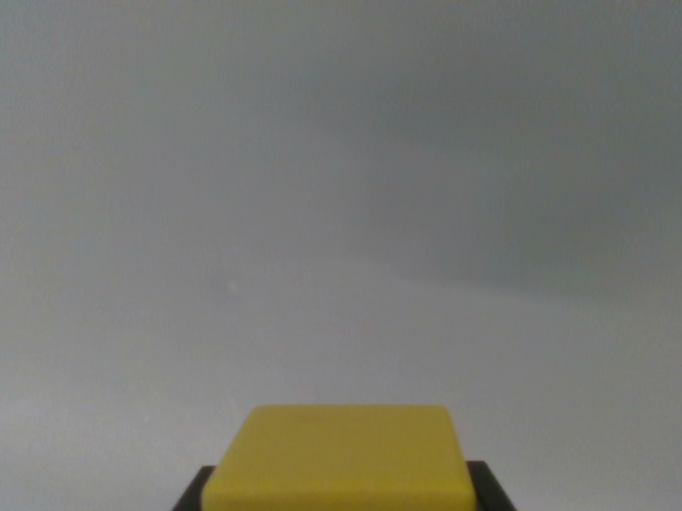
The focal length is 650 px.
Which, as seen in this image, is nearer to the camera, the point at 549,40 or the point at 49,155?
the point at 549,40

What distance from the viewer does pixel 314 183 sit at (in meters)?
0.252

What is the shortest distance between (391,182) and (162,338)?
4.43 inches

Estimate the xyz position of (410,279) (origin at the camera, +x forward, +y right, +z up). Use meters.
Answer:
(0.253, 0.025, -0.007)

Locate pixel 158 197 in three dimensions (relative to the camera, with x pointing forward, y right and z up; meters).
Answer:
(0.259, -0.074, 0.026)

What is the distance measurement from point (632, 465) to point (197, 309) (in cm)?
18.1

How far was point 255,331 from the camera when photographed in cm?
26.3

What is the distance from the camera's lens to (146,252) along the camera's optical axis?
26.3 centimetres

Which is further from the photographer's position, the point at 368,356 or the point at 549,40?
the point at 368,356

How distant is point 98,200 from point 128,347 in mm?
61

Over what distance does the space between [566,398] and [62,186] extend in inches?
8.47

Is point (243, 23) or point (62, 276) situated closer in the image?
point (243, 23)

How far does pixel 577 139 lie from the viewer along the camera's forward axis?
240mm

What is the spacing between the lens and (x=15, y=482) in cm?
28.3

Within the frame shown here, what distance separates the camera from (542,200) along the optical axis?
0.800ft

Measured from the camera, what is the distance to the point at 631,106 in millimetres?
236

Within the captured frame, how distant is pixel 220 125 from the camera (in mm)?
253

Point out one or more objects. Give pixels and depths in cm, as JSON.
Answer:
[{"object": "blank grey tabletop", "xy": [341, 192], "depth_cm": 25.1}, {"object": "yellow cube", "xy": [339, 457], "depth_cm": 11.8}]
